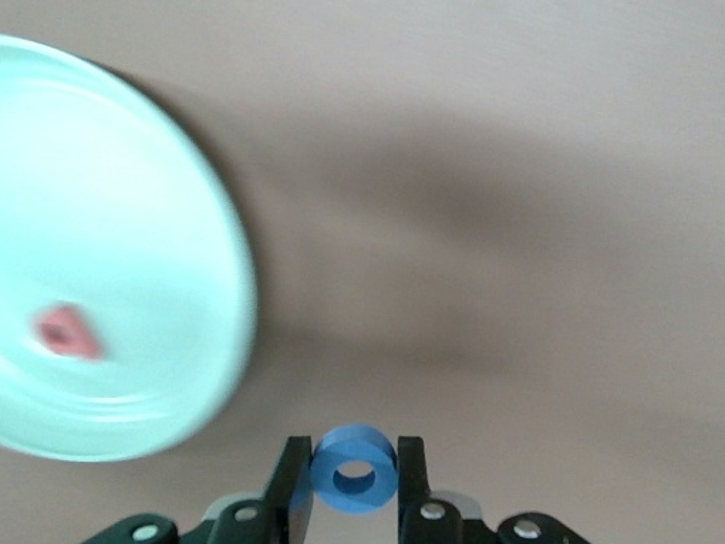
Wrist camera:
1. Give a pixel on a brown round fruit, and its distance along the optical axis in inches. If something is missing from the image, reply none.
none
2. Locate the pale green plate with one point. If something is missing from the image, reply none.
(141, 169)
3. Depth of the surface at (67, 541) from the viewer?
13.5 in
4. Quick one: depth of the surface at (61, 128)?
9.7 in
